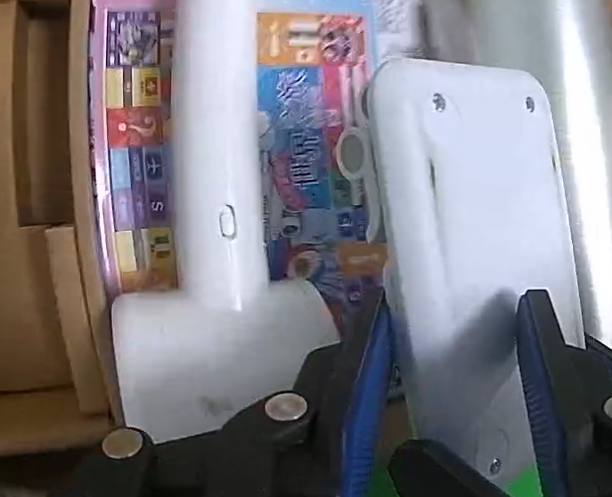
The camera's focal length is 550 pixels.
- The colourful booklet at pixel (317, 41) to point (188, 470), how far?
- 14.5 cm
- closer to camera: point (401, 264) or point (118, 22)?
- It looks like point (401, 264) is nearer.
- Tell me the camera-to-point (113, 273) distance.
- Close to 16.1 cm.
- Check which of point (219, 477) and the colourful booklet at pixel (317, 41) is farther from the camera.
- The farther one is the colourful booklet at pixel (317, 41).
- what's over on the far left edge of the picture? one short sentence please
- there's brown cardboard along the left edge.
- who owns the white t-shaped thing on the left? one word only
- unknown
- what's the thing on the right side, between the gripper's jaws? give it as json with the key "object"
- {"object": "white plastic device with rounded corners and screws"}
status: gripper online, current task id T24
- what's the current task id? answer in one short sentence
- the current task id is T24.
